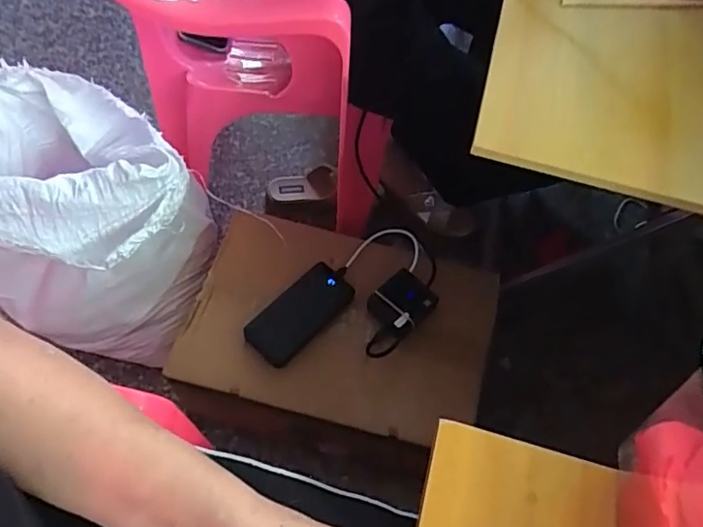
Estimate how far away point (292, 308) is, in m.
0.773
